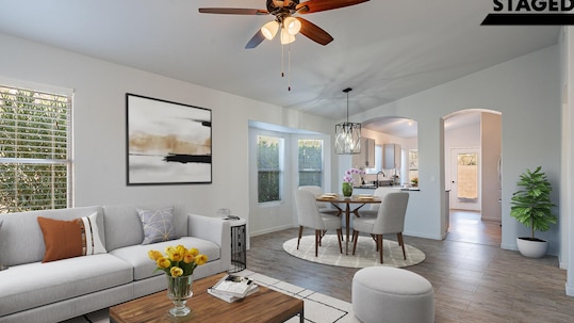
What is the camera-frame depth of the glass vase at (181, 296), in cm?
176.7
